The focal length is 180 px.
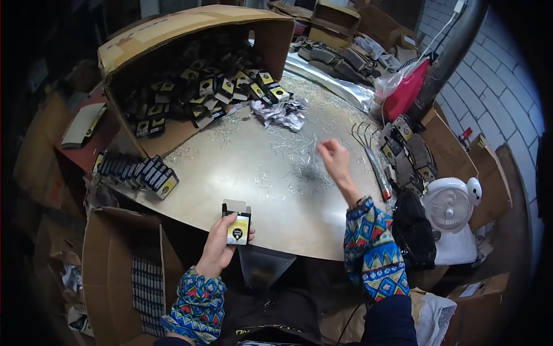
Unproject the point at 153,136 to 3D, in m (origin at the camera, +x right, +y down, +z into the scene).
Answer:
(-0.404, -0.133, 0.454)

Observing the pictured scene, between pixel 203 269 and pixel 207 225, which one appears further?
pixel 207 225

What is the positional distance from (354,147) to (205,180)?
0.518 m

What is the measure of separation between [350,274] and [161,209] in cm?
49.9

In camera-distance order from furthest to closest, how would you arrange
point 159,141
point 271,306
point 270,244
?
point 271,306, point 159,141, point 270,244

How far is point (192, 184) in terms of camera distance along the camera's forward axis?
431mm

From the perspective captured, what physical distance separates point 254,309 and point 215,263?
12.97 inches

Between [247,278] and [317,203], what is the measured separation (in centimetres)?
29.0

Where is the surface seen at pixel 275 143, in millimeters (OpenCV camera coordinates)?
(-10, -106, 545)

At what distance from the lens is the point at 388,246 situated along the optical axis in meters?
0.290

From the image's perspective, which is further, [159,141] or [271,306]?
[271,306]

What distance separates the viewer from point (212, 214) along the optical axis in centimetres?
41.3

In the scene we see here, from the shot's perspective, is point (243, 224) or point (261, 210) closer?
point (243, 224)

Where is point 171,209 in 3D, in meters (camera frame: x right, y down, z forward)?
(-0.274, 0.082, 0.390)

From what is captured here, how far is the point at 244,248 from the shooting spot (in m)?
0.405

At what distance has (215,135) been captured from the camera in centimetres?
51.7

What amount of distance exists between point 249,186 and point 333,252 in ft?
0.917

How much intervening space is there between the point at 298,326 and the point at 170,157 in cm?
65.6

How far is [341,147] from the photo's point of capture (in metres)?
0.383

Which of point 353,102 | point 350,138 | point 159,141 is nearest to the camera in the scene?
point 159,141

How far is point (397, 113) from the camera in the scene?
0.584 m

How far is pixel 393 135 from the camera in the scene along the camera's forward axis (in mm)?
583

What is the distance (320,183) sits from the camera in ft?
1.663
